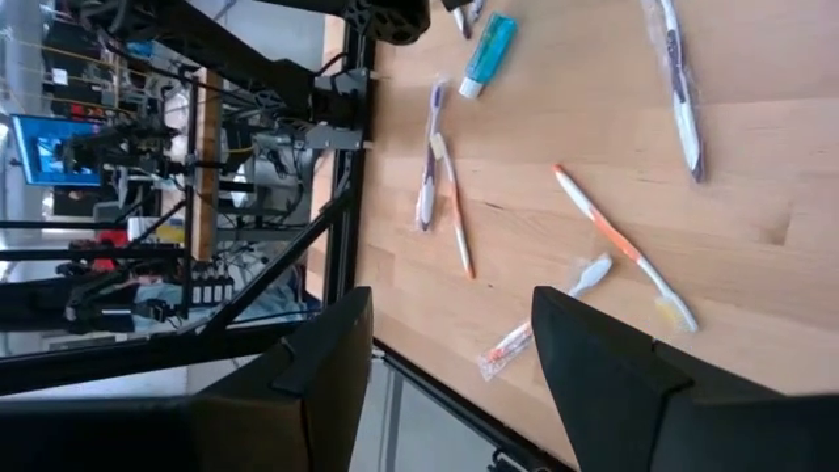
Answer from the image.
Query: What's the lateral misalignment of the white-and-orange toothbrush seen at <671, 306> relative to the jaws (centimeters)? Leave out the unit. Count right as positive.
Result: 18.5
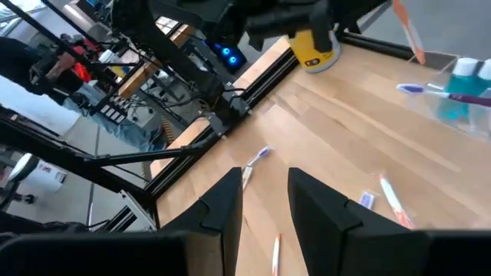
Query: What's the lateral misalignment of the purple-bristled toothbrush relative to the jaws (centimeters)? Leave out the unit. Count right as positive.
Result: 29.1
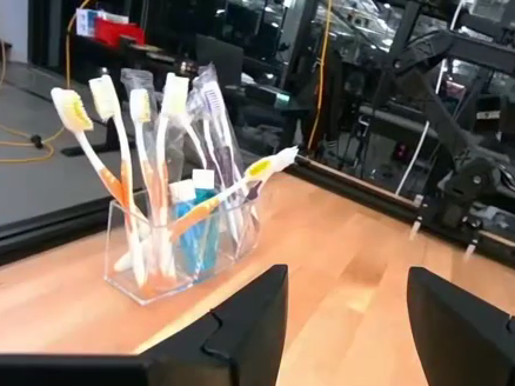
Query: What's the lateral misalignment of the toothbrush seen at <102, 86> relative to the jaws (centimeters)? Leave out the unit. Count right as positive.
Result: -17.4
